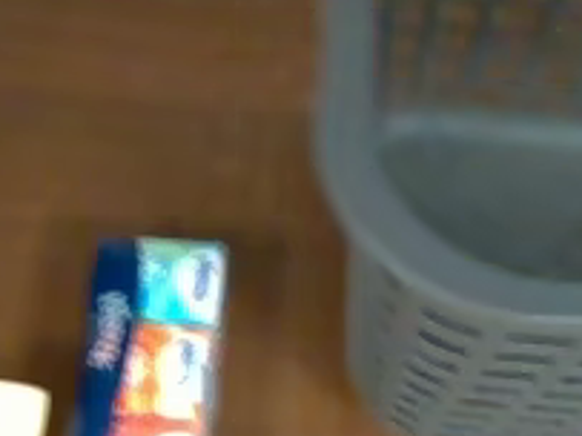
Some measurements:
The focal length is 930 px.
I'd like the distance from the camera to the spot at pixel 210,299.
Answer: ~51.8 centimeters
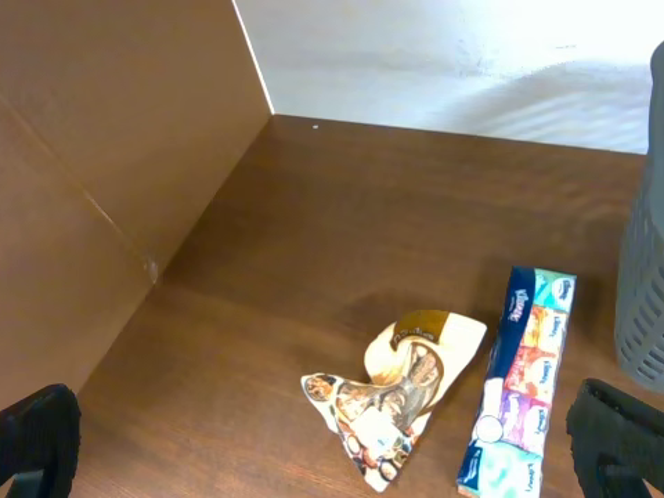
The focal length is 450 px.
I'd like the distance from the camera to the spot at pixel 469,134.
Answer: ~78.0 centimeters
